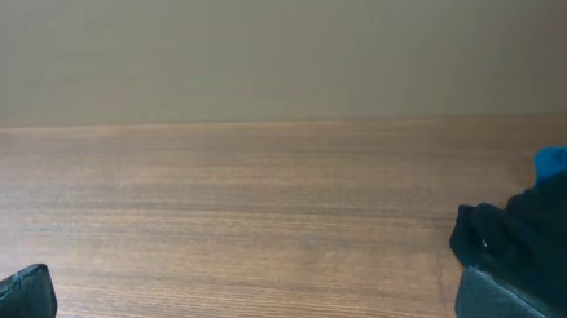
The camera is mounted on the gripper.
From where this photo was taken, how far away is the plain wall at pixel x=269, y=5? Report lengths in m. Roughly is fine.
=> 0.55 meters.
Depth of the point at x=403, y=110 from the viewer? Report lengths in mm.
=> 606 millimeters.
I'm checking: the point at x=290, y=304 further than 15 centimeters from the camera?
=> Yes.
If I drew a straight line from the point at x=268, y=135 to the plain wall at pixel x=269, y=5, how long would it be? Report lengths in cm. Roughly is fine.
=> 18 centimeters.
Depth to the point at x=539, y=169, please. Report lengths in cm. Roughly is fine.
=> 43 centimeters.
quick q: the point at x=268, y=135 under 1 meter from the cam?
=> Yes.
